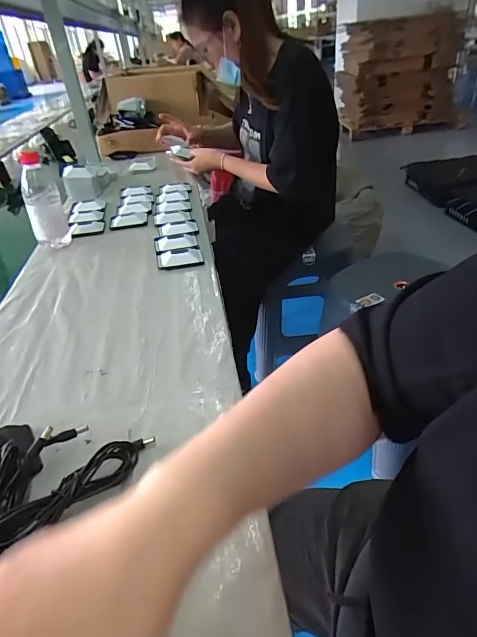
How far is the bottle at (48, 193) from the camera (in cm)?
77.3
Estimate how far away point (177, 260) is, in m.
0.708
